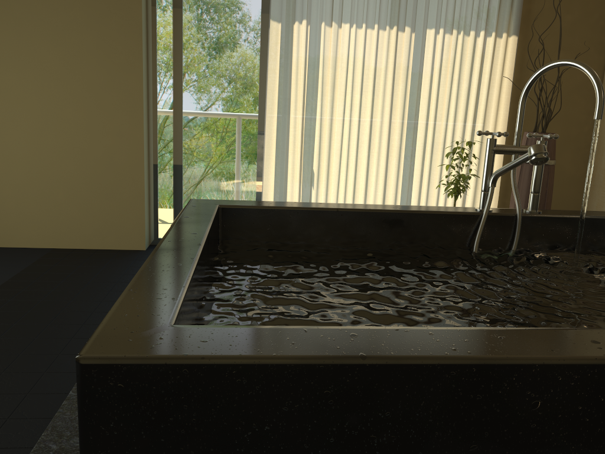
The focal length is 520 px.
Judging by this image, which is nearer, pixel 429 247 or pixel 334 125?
pixel 429 247

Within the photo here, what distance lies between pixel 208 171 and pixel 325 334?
333cm

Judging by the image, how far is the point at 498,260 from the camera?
152cm

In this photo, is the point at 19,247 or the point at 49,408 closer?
the point at 49,408

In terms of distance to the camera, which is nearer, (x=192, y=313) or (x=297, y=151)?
(x=192, y=313)

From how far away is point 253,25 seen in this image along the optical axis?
370 cm

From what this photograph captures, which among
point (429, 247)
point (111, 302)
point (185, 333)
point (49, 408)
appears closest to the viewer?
point (185, 333)

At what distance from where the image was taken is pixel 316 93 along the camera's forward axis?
143 inches

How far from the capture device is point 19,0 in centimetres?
339

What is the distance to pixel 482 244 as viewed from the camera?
164cm

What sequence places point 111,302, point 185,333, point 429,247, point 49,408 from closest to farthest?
point 185,333 < point 429,247 < point 49,408 < point 111,302

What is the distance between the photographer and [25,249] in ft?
12.1

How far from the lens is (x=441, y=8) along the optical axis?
3.58 metres

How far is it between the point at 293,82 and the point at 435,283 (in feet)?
8.55

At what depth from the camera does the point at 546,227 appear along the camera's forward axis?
164cm

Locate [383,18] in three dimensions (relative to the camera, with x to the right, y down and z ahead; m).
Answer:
(0.55, -1.37, 3.56)

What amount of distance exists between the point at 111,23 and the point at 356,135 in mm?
1805

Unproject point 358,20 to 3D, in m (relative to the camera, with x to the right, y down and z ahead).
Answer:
(0.38, -1.35, 3.55)

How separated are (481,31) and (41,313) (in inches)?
129

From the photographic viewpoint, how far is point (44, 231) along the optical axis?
12.1 feet

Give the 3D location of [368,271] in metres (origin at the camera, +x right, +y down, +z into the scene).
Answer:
(0.17, 0.13, 1.35)

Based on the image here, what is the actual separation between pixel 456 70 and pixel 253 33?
4.78 ft

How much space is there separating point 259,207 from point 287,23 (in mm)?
2348
